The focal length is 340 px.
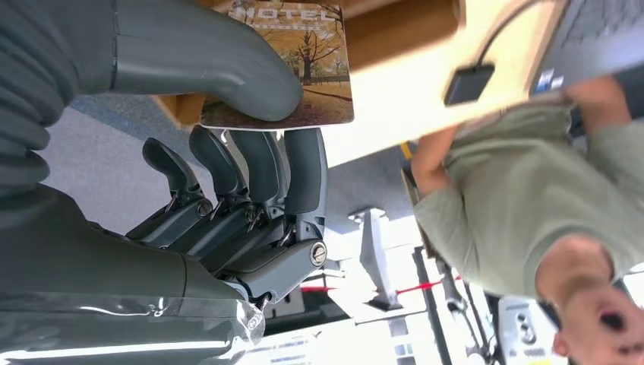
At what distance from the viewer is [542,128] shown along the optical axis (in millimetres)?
962

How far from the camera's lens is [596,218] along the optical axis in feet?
2.591

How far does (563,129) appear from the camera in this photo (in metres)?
0.947

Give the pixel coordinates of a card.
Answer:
(298, 70)

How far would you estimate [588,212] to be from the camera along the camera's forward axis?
798 millimetres
